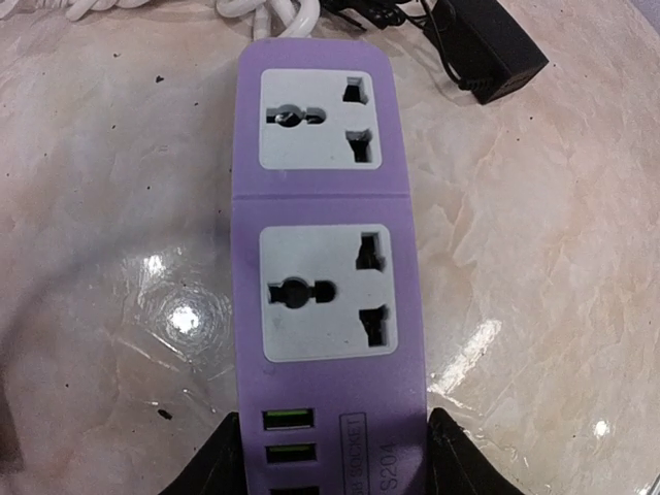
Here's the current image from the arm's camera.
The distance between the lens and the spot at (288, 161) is 0.094 m.
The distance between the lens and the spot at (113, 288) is 0.109 m.
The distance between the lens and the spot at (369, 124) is 0.101 m.
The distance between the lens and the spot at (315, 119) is 0.101 m.
